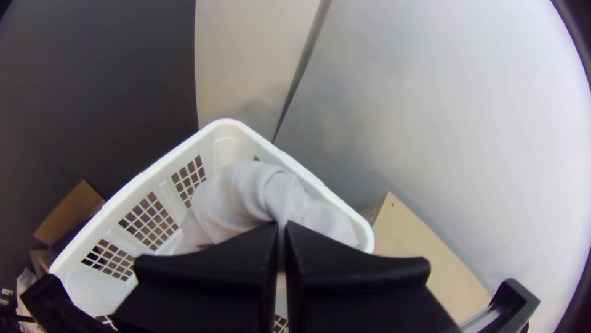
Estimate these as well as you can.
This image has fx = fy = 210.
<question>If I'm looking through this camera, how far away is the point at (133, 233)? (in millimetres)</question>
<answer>359 millimetres</answer>
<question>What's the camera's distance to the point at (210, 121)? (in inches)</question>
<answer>44.1 inches</answer>
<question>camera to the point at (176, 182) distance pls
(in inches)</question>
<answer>16.5 inches</answer>
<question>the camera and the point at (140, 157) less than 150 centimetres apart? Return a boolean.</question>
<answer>True</answer>
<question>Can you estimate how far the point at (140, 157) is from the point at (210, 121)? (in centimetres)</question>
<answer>44.0 centimetres</answer>
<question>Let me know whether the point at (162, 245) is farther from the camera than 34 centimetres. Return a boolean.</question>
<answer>True</answer>
